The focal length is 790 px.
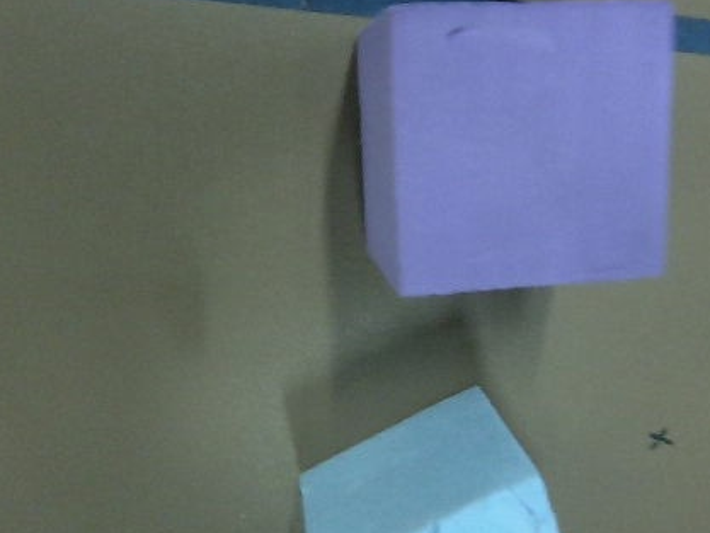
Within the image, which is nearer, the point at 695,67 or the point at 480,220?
the point at 480,220

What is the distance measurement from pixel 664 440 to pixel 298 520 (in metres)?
0.12

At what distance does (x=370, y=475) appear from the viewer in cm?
21.3

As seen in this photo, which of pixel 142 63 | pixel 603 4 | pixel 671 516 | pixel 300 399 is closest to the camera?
pixel 603 4

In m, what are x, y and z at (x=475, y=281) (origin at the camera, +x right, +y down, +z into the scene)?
(0.026, 0.003, 0.166)

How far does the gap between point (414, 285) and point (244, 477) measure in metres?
0.10

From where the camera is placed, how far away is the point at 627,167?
0.17 meters

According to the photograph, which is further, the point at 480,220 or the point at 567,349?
the point at 567,349

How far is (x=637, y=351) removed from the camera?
0.24m

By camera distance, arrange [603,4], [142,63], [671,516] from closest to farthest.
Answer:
[603,4] < [142,63] < [671,516]

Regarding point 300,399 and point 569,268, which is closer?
point 569,268

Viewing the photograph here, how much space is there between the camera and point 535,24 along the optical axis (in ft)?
0.51

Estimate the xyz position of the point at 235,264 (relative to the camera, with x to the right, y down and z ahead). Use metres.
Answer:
(-0.033, -0.001, 0.219)

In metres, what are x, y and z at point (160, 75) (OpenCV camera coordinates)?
(-0.051, -0.050, 0.207)

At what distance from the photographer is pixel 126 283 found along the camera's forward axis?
8.53 inches

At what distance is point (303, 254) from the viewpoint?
0.22 meters

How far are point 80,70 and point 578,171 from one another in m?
0.13

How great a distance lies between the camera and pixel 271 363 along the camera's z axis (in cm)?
22.6

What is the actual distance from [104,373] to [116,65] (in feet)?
0.27

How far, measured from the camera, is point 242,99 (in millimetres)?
210

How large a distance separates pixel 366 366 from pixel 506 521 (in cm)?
6.5

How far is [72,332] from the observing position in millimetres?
218

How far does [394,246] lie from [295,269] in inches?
2.30
